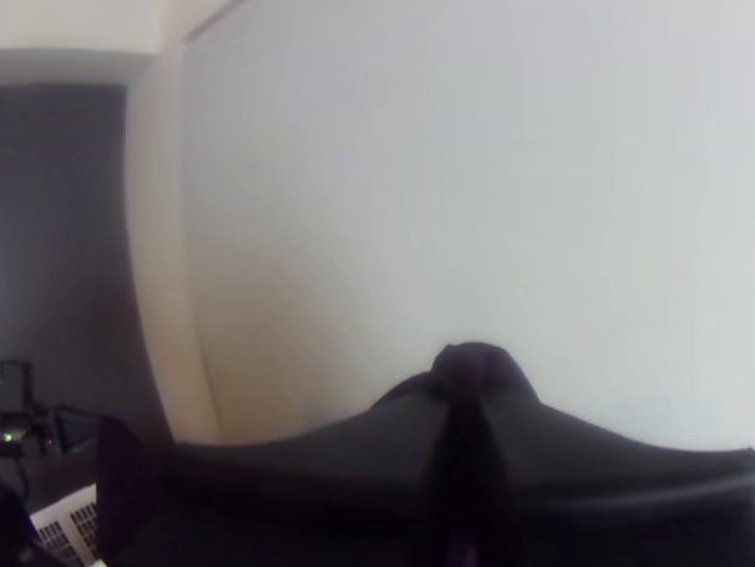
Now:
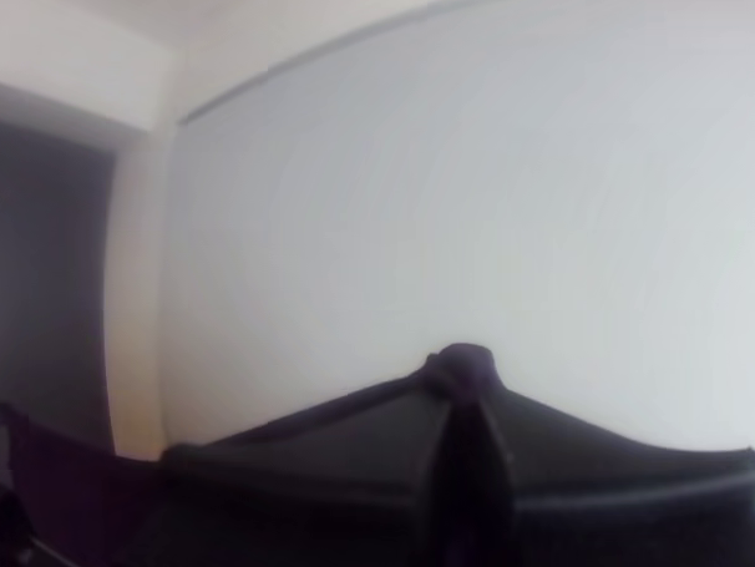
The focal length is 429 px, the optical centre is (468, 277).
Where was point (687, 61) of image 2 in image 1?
out of view
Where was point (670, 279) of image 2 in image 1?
[750, 177]
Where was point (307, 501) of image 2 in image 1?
on the gripper
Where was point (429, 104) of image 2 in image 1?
out of view
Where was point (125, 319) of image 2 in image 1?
[152, 247]
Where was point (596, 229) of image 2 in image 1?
[668, 116]
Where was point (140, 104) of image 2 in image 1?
[143, 27]
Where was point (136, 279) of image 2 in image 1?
[159, 205]
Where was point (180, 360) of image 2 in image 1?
[211, 282]
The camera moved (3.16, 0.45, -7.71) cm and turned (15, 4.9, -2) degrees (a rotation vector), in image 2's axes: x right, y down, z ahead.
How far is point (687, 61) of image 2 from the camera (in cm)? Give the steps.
In image 1: out of view, so can't triangulate
Depth ≈ 58.9 cm
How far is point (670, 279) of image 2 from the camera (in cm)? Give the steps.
In image 1: (750, 177)
Lens distortion: too large to triangulate
Depth ≈ 58.9 cm
